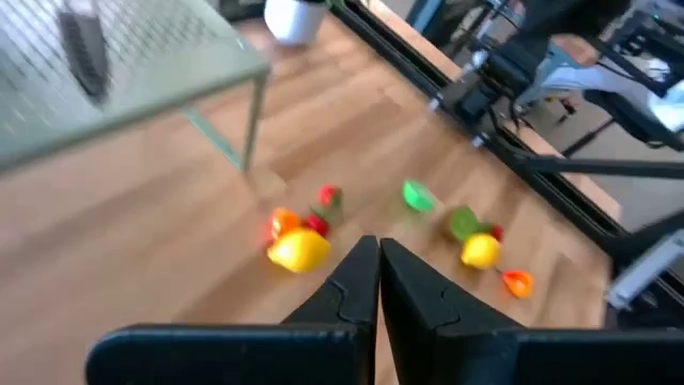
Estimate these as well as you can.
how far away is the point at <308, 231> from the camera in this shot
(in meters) 0.360
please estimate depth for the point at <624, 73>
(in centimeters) 139.2
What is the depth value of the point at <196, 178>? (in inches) 15.0
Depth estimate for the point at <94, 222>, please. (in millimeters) 316
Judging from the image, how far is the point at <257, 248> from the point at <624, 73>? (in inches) 66.9
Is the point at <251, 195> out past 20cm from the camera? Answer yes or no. Yes.
